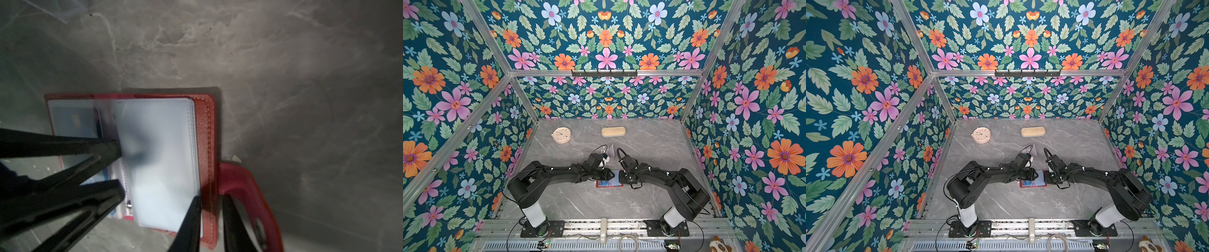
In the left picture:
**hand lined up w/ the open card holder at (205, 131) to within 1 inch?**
no

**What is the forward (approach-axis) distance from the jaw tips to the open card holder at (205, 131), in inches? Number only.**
0.6

